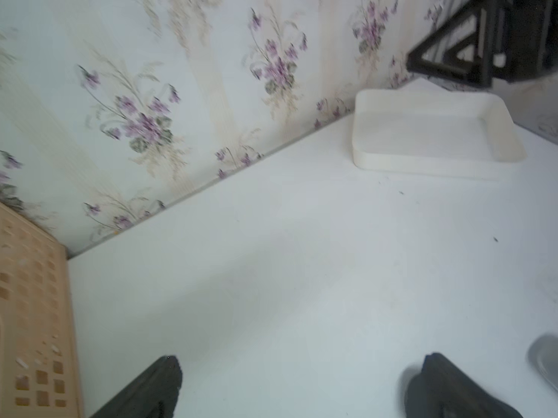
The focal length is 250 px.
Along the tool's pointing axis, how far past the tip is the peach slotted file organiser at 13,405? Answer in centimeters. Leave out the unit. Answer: 6.5
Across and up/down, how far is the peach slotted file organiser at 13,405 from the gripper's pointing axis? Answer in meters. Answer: left by 0.247, then down by 0.140
